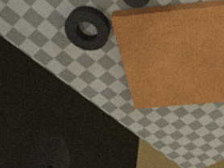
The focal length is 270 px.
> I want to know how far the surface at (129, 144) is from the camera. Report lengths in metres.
It's about 0.902m away.
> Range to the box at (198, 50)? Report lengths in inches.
Estimated at 16.0in.
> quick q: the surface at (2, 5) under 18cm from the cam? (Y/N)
N
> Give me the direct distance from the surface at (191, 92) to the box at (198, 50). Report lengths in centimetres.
That's roughly 8.6cm.
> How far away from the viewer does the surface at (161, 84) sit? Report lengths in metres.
Roughly 0.460m.
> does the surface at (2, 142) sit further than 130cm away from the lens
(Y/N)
N
